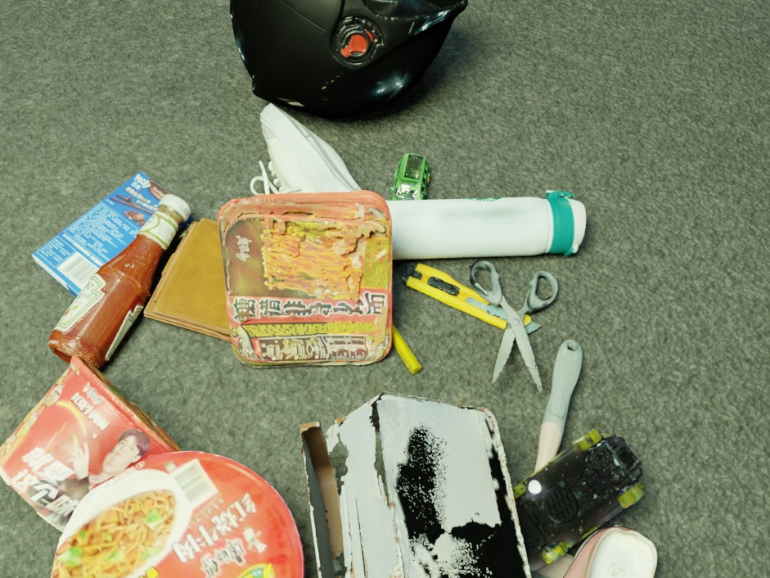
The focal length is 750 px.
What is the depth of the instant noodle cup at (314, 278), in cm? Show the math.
Edges: (304, 193), (304, 365)
Physical span ≈ 17.1 cm
Span in pixels = 365 - 193 = 172 px
Depth = focal length × physical span / span in pixels = 750 × 17.1 / 172 = 74.6 cm
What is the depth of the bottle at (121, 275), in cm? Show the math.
Edges: (183, 199), (66, 362)
Physical span ≈ 20.9 cm
Span in pixels = √((183 - 66)² + (362 - 199)²) = 201 px
Depth = focal length × physical span / span in pixels = 750 × 20.9 / 201 = 78.0 cm
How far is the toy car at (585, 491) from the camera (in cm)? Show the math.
Edges: (524, 545), (640, 461)
Physical span ≈ 12.2 cm
Span in pixels = √((640 - 524)² + (545 - 461)²) = 143 px
Depth = focal length × physical span / span in pixels = 750 × 12.2 / 143 = 64.0 cm
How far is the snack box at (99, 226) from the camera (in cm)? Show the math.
Edges: (52, 277), (153, 180)
Physical span ≈ 15.7 cm
Span in pixels = √((153 - 52)² + (277 - 180)²) = 140 px
Depth = focal length × physical span / span in pixels = 750 × 15.7 / 140 = 84.1 cm
